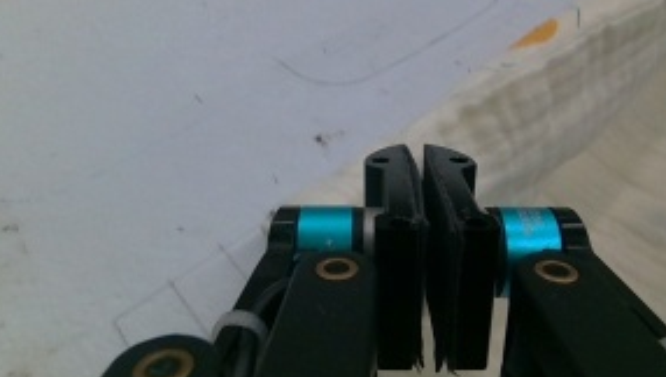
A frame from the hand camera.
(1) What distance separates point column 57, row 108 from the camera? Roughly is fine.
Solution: Around 0.22 meters.
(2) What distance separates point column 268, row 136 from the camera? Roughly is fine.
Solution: Around 0.21 meters.
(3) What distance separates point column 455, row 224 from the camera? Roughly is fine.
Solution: Around 0.08 meters.
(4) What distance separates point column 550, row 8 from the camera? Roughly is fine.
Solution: Around 0.28 meters.
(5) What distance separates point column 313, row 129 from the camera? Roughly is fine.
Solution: Around 0.21 meters.
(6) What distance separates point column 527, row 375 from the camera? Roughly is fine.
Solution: Around 0.07 meters.
